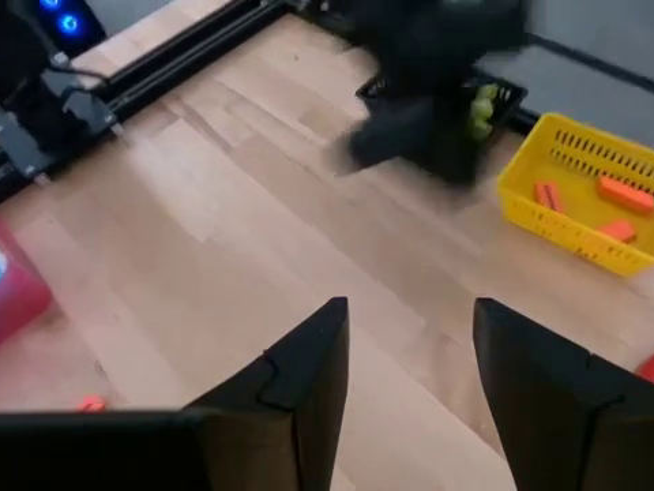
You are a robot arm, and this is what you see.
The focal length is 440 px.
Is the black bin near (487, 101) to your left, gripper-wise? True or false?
false
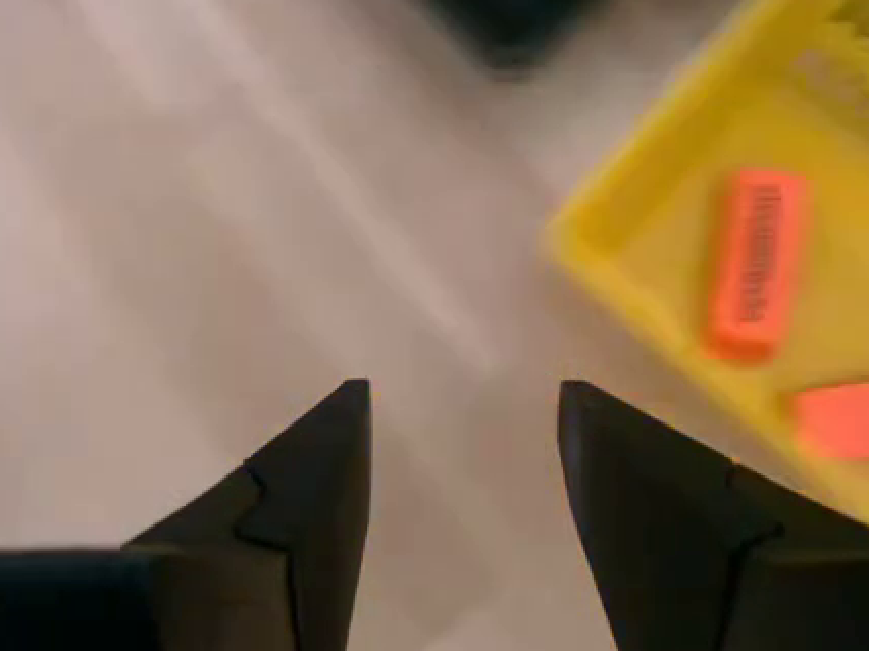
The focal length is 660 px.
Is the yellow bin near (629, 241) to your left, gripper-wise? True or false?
false
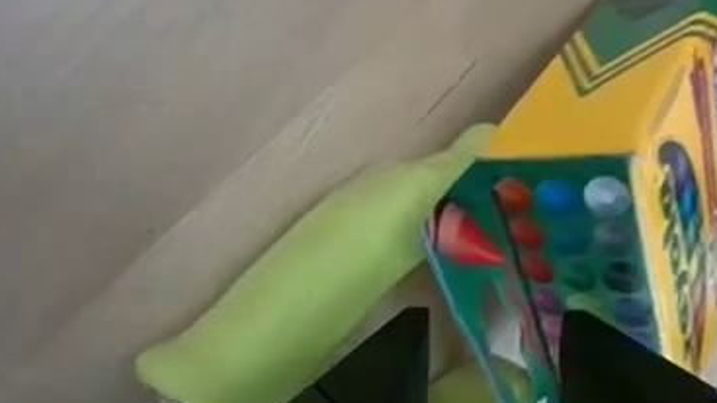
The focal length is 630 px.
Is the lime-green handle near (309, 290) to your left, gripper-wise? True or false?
true
